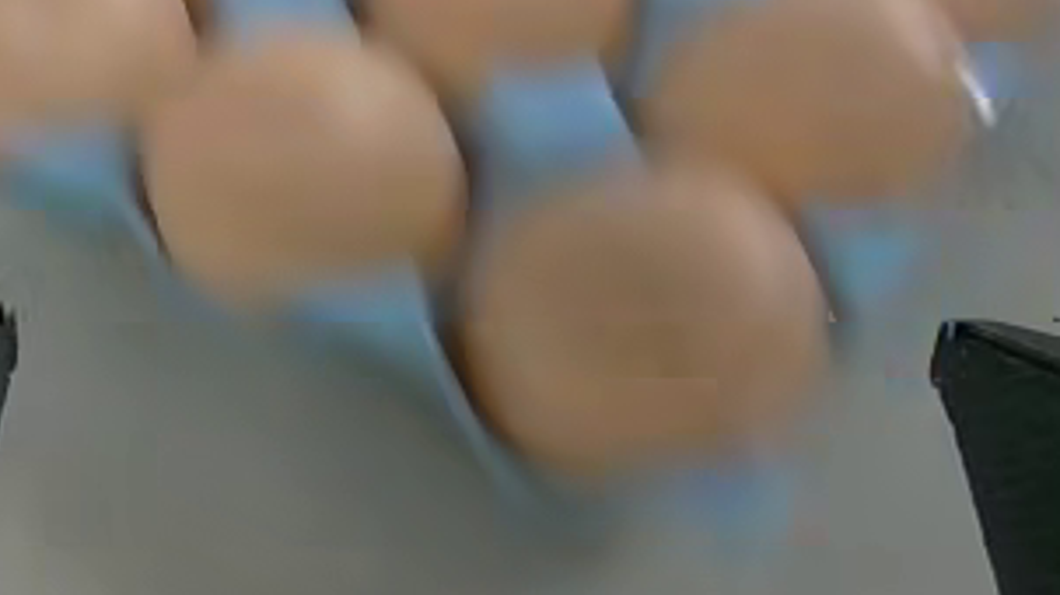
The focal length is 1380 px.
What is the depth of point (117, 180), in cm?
17.7
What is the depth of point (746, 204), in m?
0.17
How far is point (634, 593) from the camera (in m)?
0.17
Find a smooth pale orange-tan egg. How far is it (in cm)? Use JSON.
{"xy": [641, 309], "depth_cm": 15.9}
